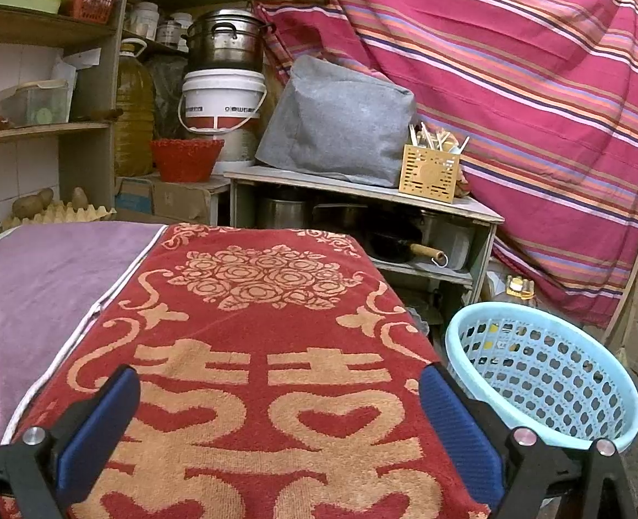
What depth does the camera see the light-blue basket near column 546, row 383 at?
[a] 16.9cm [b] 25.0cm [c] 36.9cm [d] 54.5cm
c
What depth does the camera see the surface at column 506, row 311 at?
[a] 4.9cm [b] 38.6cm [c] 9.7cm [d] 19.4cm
b
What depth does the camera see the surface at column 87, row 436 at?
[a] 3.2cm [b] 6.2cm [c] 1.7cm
b
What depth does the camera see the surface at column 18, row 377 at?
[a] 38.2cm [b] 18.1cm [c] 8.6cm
b
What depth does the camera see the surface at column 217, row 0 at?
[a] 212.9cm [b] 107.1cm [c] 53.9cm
b
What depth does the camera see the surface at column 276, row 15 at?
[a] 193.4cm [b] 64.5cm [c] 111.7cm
c
